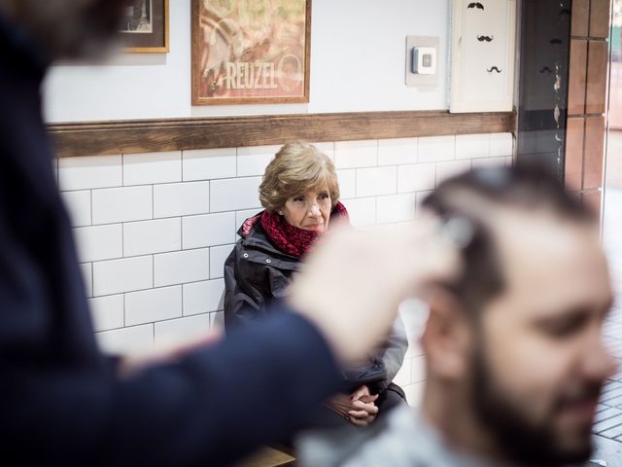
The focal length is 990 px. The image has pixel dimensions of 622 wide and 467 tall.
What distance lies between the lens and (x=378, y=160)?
4.43m

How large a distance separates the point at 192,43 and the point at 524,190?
2.87 m

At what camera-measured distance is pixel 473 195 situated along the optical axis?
1000 millimetres

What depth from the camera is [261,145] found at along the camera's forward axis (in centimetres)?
400

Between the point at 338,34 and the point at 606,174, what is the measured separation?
2227mm

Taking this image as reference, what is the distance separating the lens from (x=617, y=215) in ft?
19.9

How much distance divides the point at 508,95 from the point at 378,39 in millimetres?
966

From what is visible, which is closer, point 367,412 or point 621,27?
point 367,412

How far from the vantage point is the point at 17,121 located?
0.74m

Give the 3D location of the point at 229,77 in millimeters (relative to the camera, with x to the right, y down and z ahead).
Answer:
(-317, -609, 3865)

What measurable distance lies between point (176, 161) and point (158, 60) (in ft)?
1.24

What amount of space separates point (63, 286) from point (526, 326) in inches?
18.2

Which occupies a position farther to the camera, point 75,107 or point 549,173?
point 75,107

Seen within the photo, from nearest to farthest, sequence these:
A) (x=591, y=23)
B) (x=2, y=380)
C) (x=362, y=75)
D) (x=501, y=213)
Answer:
(x=2, y=380) → (x=501, y=213) → (x=362, y=75) → (x=591, y=23)

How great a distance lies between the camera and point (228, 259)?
3.89 meters

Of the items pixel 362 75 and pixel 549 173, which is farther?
pixel 362 75

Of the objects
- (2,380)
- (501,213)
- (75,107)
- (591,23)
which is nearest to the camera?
(2,380)

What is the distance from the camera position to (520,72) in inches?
197

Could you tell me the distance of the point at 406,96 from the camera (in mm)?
4531

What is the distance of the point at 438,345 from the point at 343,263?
10.7 inches

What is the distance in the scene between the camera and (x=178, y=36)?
3684 mm

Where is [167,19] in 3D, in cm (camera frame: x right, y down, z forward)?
(-52, -78, 362)

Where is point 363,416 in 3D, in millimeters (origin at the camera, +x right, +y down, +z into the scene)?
(205, 708, 3830)
